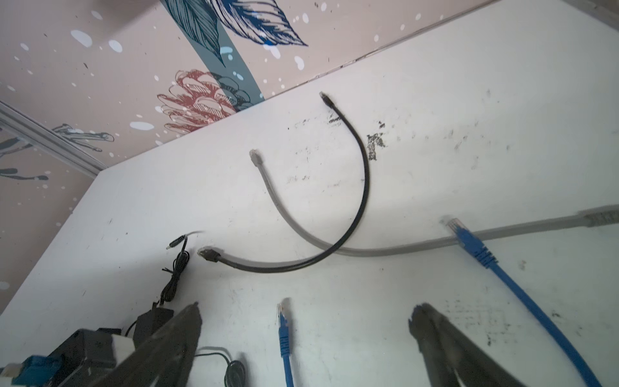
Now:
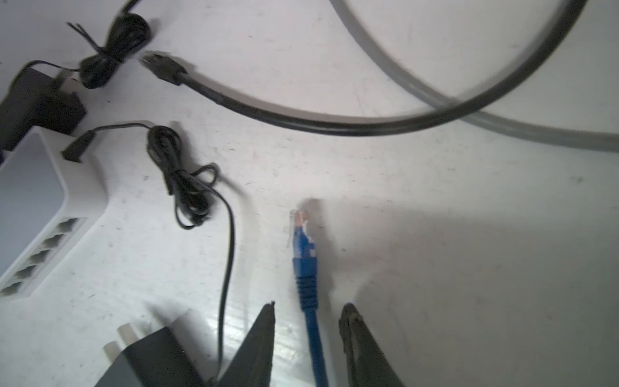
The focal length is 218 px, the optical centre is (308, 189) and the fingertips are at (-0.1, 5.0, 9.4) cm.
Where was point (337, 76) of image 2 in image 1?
[286, 243]
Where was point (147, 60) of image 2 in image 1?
[202, 253]
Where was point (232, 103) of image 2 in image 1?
[241, 266]
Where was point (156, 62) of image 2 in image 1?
[206, 253]
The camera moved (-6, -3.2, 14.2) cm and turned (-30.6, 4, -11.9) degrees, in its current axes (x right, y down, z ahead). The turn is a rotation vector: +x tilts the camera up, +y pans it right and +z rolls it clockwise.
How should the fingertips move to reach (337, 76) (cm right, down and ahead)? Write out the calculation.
Match in image 1: (286, 243)
Lens distortion: small
With the camera's turn undone = (286, 243) rotated by (30.6, -4, 11.9) degrees = (271, 117)
Disparity in x = 271 - 337 = -66 px
Pixels from centre = 271 - 308 = -37 px
Depth = (focal length × move right - pixels from centre × move ahead) / disparity = (218 × (-6) - (-37) × 14.2) / (-66) = (-1308 - (-525.4)) / (-66) = -782.6 / (-66) = 11.9 cm
Right of the camera ≈ 1.6 cm
Down from the camera ≈ -5.8 cm
Offset = (right, down, depth) - fingertips = (1.6, -5.8, 11.9) - (-0.1, 5.0, 9.4) = (1.7, -10.8, 2.5) cm
Is that point where the fingertips would close? no
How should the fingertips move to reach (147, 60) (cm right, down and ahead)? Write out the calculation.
Match in image 1: (202, 253)
Lens distortion: small, but non-square pixels can throw off triangulation
Estimated depth ≈ 14.9 cm
Right of the camera ≈ -11.0 cm
Down from the camera ≈ -8.3 cm
Offset = (right, down, depth) - fingertips = (-11.0, -8.3, 14.9) - (-0.1, 5.0, 9.4) = (-10.9, -13.3, 5.5) cm
Is that point where the fingertips would close? no
